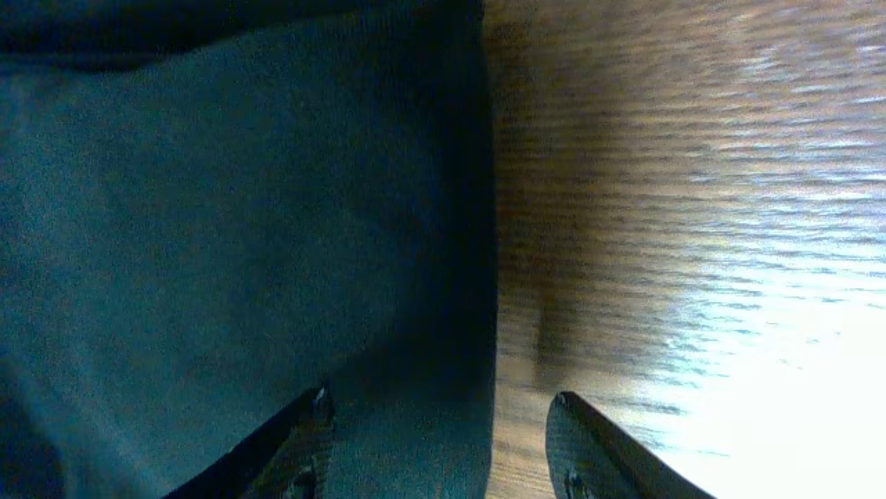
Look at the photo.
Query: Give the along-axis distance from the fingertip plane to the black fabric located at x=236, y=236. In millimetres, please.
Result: 33
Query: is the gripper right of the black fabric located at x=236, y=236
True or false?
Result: True.
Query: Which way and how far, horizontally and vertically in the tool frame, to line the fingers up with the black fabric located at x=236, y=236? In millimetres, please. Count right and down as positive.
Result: -52, -26
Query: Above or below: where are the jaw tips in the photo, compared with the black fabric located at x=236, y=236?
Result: Below.
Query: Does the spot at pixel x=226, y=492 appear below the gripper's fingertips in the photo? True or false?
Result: True.
